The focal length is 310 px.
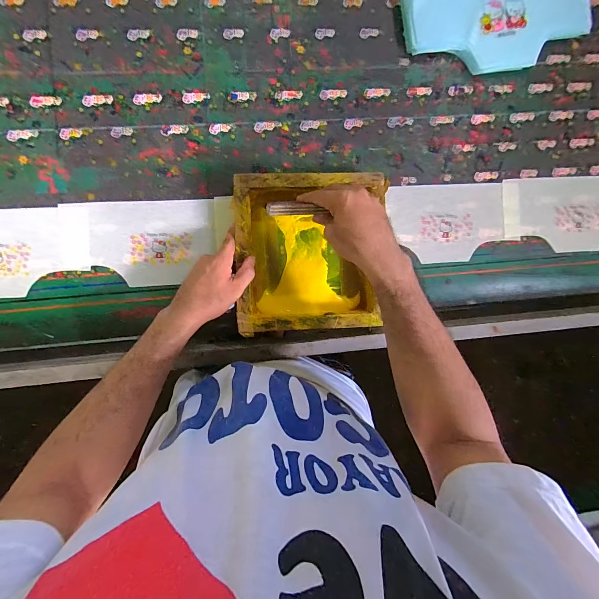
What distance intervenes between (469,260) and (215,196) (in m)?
0.471

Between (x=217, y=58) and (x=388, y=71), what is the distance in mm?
300

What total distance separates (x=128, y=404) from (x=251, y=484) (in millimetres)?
205

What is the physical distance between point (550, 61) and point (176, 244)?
77.3 centimetres

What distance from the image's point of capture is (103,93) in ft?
1.567

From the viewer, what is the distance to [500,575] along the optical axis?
0.752 feet

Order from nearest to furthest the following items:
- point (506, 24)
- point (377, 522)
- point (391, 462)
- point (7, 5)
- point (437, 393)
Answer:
point (377, 522) → point (391, 462) → point (437, 393) → point (7, 5) → point (506, 24)

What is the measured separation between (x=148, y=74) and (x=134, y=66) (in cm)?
2.5

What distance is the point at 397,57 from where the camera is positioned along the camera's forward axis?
538 mm

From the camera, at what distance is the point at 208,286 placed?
1.445ft

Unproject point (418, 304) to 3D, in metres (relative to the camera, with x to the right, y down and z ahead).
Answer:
(0.137, 0.003, 0.370)

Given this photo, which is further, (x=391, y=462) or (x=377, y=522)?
(x=391, y=462)

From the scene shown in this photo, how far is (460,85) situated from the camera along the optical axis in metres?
0.559

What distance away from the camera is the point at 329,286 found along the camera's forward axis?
0.552 m

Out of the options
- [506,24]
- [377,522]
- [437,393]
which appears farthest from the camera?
[506,24]

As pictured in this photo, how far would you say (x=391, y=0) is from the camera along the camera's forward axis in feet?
1.726

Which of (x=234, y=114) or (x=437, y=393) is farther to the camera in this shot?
(x=234, y=114)

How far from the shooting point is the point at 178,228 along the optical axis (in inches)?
19.98

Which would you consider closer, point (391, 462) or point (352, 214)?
point (391, 462)

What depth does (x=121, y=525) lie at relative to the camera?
221mm

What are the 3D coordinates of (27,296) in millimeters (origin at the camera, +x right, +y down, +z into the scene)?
(-440, -7, 492)

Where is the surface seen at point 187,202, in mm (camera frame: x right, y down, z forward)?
(-189, -166, 509)

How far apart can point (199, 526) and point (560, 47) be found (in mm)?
920
